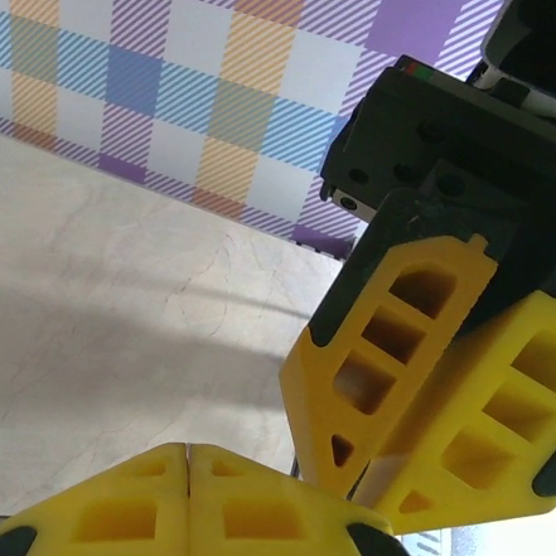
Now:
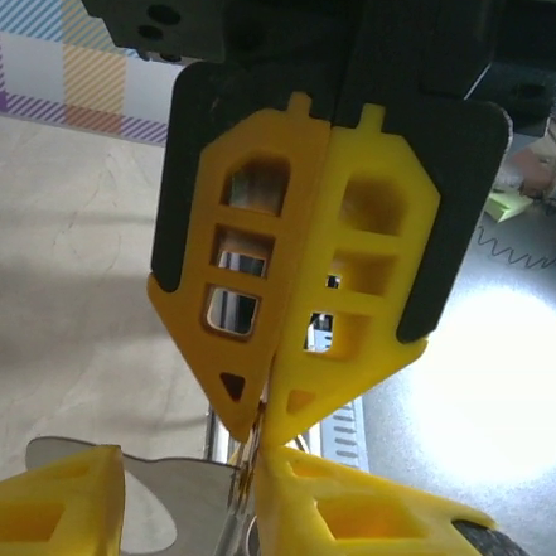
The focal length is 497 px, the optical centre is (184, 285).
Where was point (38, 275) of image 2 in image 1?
[147, 326]
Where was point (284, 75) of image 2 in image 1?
moved
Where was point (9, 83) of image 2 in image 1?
[151, 162]
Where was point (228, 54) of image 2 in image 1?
moved
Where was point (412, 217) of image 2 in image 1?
moved
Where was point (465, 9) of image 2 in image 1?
out of view
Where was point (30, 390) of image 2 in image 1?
[121, 426]
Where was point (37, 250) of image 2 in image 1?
[150, 304]
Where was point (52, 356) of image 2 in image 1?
[146, 400]
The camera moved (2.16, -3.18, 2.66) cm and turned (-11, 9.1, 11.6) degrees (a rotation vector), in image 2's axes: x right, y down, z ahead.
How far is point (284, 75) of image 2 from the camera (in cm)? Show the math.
Same point in image 1: it moved, so can't triangulate
Estimated depth ~ 7.7 cm
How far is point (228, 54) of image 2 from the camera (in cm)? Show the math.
Same point in image 1: it moved, so can't triangulate
Estimated depth ~ 8.0 cm
